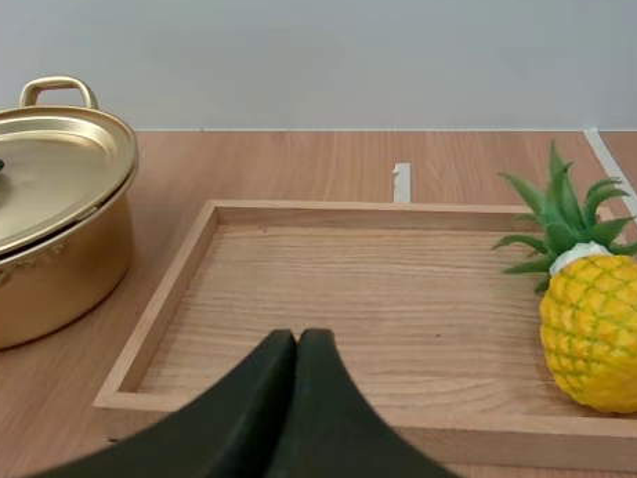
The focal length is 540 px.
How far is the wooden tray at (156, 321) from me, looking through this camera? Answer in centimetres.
Close to 28.4cm.
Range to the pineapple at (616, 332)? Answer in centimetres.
Roughly 20.0cm.
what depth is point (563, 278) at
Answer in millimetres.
That's 233mm.
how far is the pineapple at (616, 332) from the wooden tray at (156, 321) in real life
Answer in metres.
I'd say 0.215m.
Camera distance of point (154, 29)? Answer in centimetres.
It's 44.6cm away.
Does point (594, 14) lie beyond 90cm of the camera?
no
